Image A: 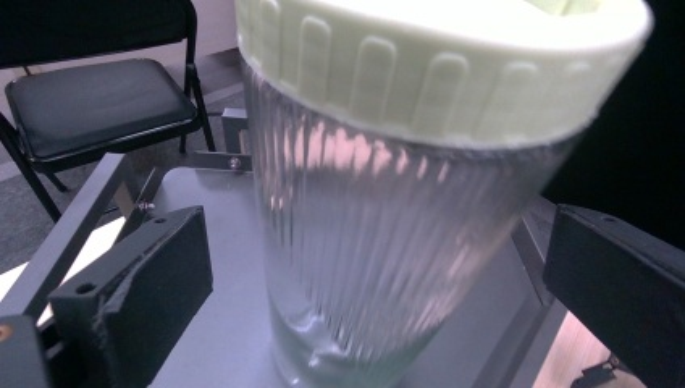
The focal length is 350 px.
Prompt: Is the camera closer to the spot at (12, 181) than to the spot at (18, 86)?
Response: No

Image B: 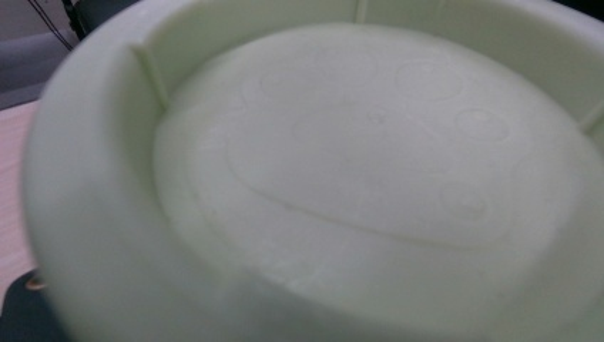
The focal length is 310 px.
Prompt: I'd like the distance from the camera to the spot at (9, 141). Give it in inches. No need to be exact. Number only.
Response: 14

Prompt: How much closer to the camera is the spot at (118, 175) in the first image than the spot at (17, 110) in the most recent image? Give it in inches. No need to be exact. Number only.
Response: 7

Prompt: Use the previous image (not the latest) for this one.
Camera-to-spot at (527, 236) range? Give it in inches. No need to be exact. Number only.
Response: 11

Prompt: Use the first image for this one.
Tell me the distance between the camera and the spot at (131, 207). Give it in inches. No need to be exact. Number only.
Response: 10

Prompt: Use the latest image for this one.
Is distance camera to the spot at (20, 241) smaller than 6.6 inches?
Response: No

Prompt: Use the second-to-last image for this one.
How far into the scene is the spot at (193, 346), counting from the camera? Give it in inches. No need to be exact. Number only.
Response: 8

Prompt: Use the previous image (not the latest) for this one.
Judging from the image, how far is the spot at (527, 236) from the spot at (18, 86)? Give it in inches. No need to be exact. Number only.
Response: 48

